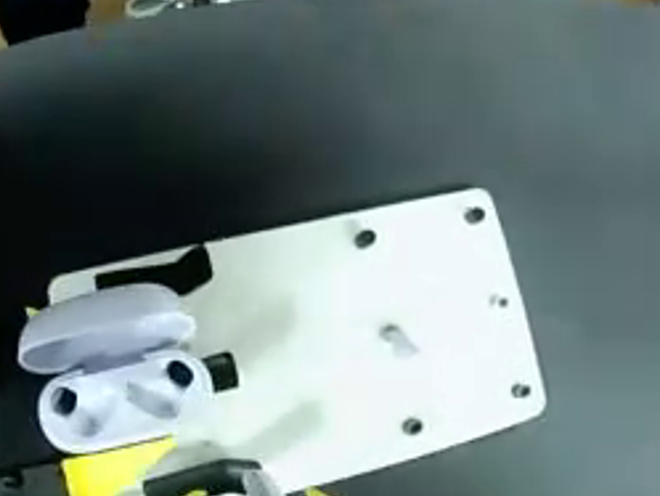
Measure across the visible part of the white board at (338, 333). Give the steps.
Actual size ≈ 15.9 cm
Opposite edges: (315, 220), (366, 470)
Size in the image = √((366 - 315)² + (470 - 220)²) = 255 px
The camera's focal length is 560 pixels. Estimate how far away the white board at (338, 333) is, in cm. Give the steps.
Depth = focal length × actual size / size in the image = 560 × 15.9 / 255 = 34.9 cm
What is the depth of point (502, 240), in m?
0.361
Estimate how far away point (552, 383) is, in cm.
35.6
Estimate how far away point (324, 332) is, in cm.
34.1
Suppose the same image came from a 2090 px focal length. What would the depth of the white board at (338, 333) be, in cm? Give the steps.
Depth = focal length × actual size / size in the image = 2090 × 15.9 / 255 = 130.3 cm
